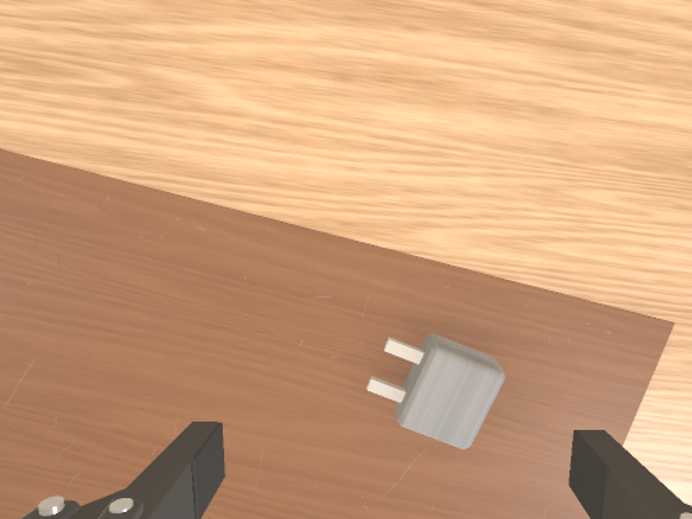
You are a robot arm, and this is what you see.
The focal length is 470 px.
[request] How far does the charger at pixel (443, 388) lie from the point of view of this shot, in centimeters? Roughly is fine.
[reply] 22 centimeters
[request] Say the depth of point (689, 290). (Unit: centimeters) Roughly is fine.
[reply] 23 centimeters
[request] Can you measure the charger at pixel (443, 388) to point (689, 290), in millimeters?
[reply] 135 millimeters
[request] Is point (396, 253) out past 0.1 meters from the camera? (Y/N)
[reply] Y
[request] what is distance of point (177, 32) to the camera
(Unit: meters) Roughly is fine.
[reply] 0.22 meters
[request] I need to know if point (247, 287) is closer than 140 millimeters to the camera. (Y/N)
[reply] N
